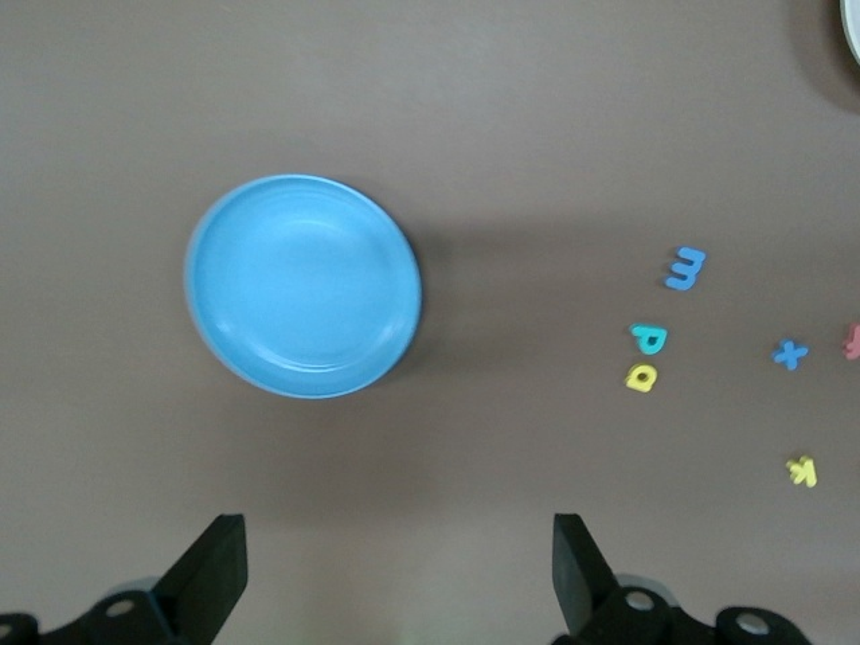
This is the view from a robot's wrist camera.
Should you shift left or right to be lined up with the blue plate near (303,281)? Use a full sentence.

Compared with the jaws, the blue plate near (303,281) is off to the left.

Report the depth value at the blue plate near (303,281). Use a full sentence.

The estimated depth of the blue plate near (303,281) from the camera is 457 millimeters.

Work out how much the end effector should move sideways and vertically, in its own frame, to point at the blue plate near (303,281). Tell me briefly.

Go 105 millimeters left and 77 millimeters up.

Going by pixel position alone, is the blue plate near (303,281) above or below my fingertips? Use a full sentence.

The blue plate near (303,281) appears above the fingertips in the camera image.

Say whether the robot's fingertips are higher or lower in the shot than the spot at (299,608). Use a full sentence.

The robot's fingertips are higher in the shot.

